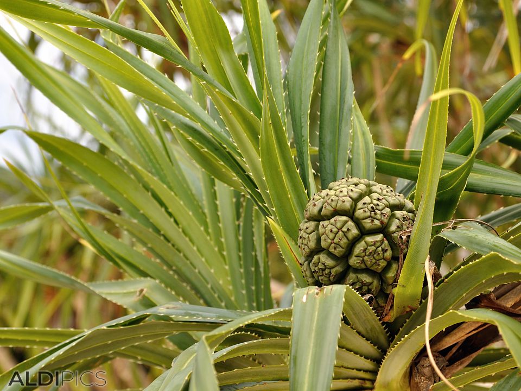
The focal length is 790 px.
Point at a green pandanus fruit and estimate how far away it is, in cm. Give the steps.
Pixel: (355, 237)
Edge pixels: (348, 284), (365, 180)
Apparent size = √((365 − 348)² + (284 − 180)²) = 105 px
Actual size ≈ 15.9 cm
Distance from the camera = focal length × actual size / apparent size = 790 × 15.9 / 105 = 119.6 cm
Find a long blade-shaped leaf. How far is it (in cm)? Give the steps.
Pixel: (280, 168)
Edge pixels: (265, 81), (295, 239)
Apparent size = √((295 − 265)² + (239 − 81)²) = 161 px
Actual size ≈ 25.4 cm
Distance from the camera = focal length × actual size / apparent size = 790 × 25.4 / 161 = 124.6 cm
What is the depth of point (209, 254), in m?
1.588
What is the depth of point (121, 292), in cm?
145.7
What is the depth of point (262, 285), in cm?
157.9
